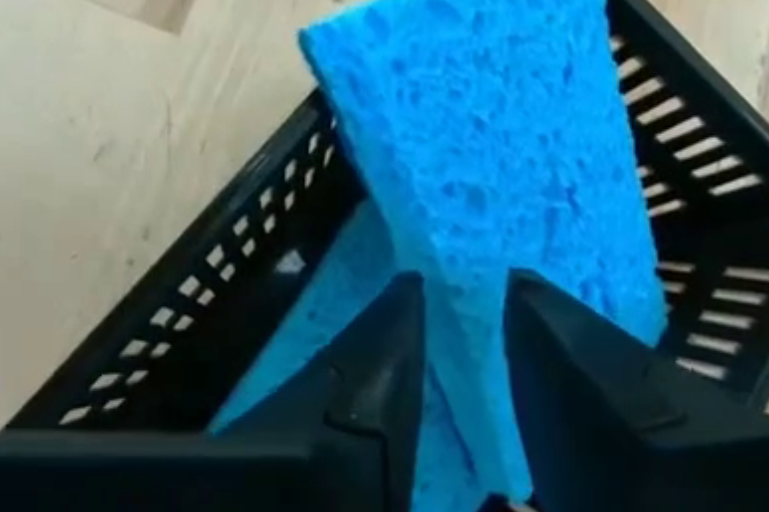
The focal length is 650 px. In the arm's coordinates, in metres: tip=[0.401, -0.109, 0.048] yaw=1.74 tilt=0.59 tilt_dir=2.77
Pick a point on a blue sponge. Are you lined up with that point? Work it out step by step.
Blue sponge: at (495, 178)
Where the gripper would land: (469, 296)
Offset right in the image: about 0.001 m
Offset up in the image: about 0.019 m
Image right, in the arm's axes = (cos(yaw), sin(yaw)) = (cos(1.74), sin(1.74)) = (-0.168, 0.986)
Image up, in the arm's axes = (-sin(yaw), cos(yaw)) = (-0.986, -0.168)
Move = offset right * image right + offset up * image up = 0.001 * (-0.168, 0.986) + 0.019 * (-0.986, -0.168) = (-0.019, -0.002) m
Goal = tip + move = (0.401, -0.109) + (-0.019, -0.002) = (0.382, -0.111) m
Distance to move = sqrt((-0.019)^2 + (-0.002)^2) = 0.019 m
Lined up (within 0.02 m)? 0.019 < 0.02, so yes
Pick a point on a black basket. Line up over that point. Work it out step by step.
Black basket: at (724, 250)
Where the gripper would land: (469, 296)
Offset right in the image: about 0.072 m
Offset up in the image: about 0.009 m
Image right, in the arm's axes = (cos(yaw), sin(yaw)) = (cos(1.74), sin(1.74)) = (-0.168, 0.986)
Image up, in the arm's axes = (-sin(yaw), cos(yaw)) = (-0.986, -0.168)
Move = offset right * image right + offset up * image up = 0.072 * (-0.168, 0.986) + 0.009 * (-0.986, -0.168) = (-0.021, 0.069) m
Goal = tip + move = (0.401, -0.109) + (-0.021, 0.069) = (0.380, -0.040) m
Distance to move = sqrt((-0.021)^2 + 0.069^2) = 0.072 m
Lined up already (within 0.02 m)? 0.072 >= 0.02, so no
